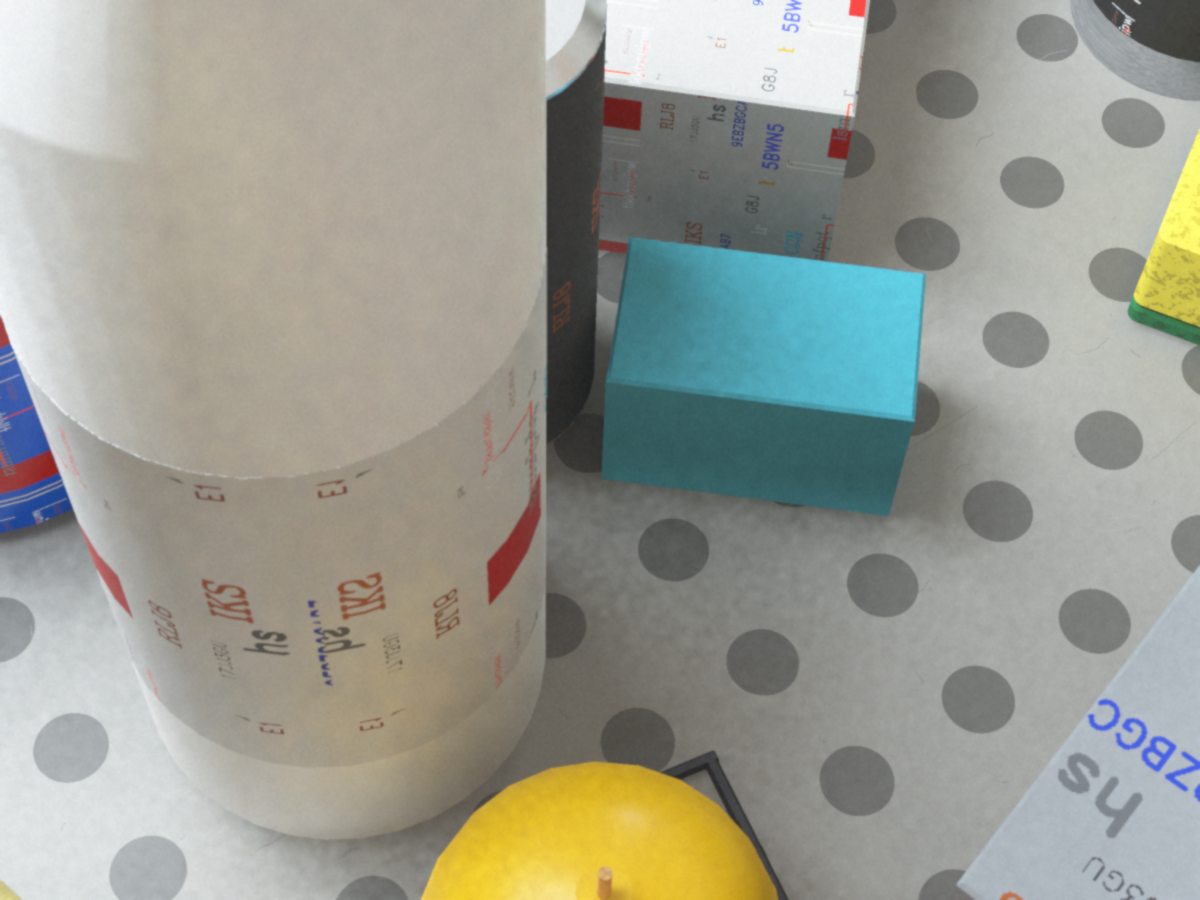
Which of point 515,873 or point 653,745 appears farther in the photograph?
point 653,745

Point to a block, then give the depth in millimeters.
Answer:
(762, 376), 483 millimeters

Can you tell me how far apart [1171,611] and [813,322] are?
0.121 meters

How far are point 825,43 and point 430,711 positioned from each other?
0.177 metres

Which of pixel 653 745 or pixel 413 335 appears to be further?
pixel 653 745

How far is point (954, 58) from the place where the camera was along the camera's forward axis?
58.5cm

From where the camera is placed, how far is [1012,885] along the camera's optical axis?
373 mm

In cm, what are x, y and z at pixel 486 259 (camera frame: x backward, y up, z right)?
(-32.4, 2.7, -1.6)

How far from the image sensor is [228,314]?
0.303 m

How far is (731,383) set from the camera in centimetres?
48.2

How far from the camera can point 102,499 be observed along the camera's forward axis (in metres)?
0.367

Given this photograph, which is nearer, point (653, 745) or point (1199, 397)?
point (653, 745)

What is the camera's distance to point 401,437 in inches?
13.51

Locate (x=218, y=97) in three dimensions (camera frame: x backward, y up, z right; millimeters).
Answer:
(-270, 42, -46)

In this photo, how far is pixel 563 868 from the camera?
406 millimetres

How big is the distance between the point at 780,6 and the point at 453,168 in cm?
22.7

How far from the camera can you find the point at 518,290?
0.344m

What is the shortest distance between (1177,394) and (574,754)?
6.68 inches
